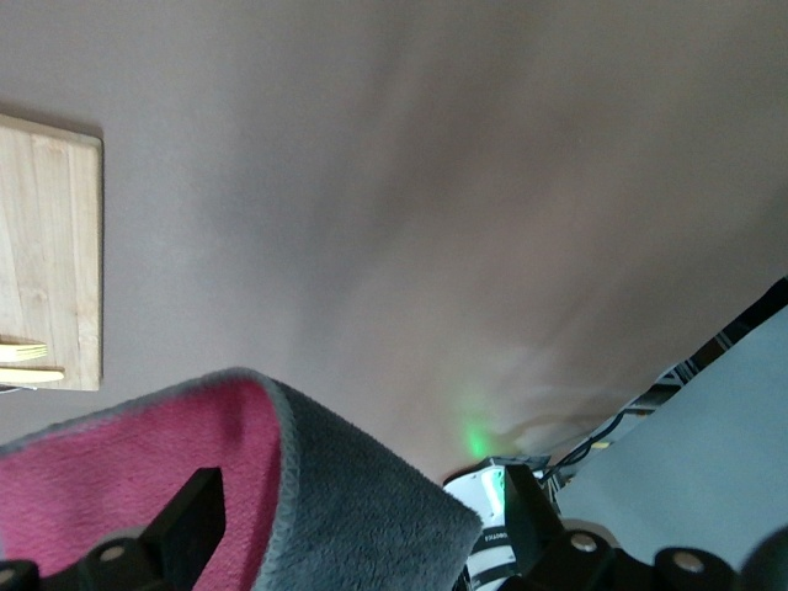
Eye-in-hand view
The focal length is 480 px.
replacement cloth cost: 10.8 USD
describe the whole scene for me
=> A folded cloth, pink on one side and grey on the other, fills the lower left, with black gripper parts along the bottom edge. A light wooden board sits at the left with what look like a fork and another pale utensil by its lower end. The rest is mostly a plain greyish surface, with a green glow near a white device and some dark cabling at the lower right.
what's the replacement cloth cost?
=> 10.8 USD
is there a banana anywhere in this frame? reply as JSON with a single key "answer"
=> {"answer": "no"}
Estimate the distance from the fingertips to the cloth at pixel <346, 494>. (in centimetres) Roughly is fine. Say it as you would aloud.
=> One centimetre.
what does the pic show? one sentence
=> A wrist-camera view of a pink and grey cloth near black gripper fingers, with a wooden board at the left and a green glow on a plain grey-brown surface.
